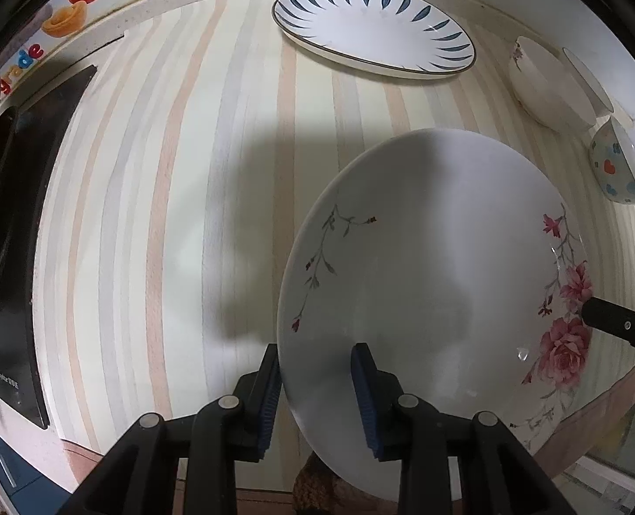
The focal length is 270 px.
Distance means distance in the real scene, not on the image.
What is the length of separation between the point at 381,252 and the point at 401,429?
8.8 centimetres

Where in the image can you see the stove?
[3,229]

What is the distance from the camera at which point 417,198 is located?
0.131 m

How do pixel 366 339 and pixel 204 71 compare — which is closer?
pixel 366 339

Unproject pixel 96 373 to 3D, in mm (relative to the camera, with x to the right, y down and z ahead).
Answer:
(-143, 71, 117)

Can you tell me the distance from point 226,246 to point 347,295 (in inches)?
2.66

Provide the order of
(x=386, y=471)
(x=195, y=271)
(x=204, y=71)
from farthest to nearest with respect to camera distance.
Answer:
1. (x=204, y=71)
2. (x=195, y=271)
3. (x=386, y=471)

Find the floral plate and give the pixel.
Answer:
[428, 264]

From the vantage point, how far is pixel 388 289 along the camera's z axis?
0.139 m

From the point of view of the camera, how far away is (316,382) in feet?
0.361

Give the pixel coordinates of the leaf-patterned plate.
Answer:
[373,28]

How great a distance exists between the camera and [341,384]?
0.117 metres

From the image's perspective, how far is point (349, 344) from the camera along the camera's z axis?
4.97 inches

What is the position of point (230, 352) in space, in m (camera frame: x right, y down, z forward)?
(-0.045, 0.048, 0.127)

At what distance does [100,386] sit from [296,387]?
5.34 inches

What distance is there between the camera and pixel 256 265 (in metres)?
0.136

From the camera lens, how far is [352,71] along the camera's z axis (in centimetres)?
16.6

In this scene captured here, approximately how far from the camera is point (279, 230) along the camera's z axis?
14.0 centimetres

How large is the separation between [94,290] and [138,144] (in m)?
0.104

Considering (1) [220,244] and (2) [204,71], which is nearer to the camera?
(1) [220,244]
